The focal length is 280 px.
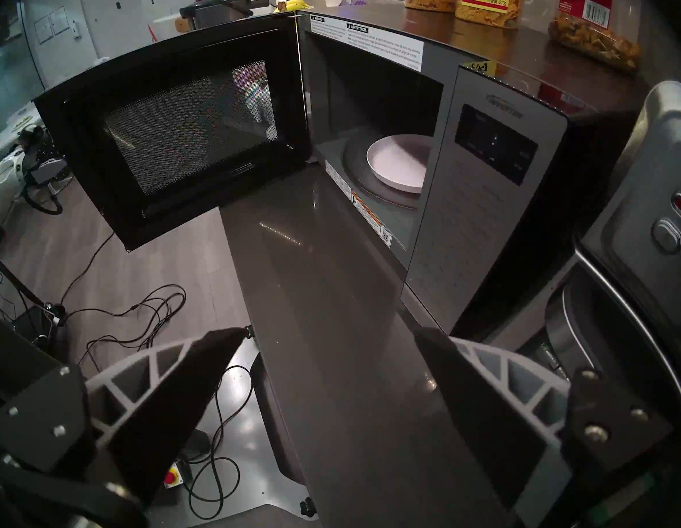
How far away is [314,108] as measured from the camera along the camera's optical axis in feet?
1.782

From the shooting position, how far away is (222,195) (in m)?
0.531

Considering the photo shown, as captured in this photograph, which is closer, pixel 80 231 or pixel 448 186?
pixel 448 186

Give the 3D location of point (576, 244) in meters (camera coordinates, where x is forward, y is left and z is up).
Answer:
(0.151, -0.140, 0.011)

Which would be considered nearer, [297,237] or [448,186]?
[448,186]

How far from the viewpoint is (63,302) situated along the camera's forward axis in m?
1.400

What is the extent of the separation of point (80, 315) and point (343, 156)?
176.1 cm

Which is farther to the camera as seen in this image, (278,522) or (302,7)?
(302,7)

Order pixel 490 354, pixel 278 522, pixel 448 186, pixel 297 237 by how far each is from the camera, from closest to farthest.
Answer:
pixel 490 354 < pixel 448 186 < pixel 297 237 < pixel 278 522

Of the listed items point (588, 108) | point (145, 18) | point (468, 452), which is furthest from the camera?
point (145, 18)

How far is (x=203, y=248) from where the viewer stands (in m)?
1.636

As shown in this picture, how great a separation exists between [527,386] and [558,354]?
0.096 metres

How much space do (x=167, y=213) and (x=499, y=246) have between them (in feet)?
1.703

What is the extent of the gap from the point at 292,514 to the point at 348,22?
48.73 inches

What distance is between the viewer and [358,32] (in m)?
0.302

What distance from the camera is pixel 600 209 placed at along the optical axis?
139mm

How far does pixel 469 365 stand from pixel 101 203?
0.531 m

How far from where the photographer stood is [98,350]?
1213 millimetres

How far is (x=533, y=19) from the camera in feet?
1.245

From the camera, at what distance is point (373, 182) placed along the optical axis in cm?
49.1

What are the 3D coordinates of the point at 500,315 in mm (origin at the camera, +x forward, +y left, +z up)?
(247, -145, -46)

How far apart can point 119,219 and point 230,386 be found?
0.854 meters

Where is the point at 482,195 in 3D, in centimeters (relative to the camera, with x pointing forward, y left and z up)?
(19.9, -10.3, 4.9)
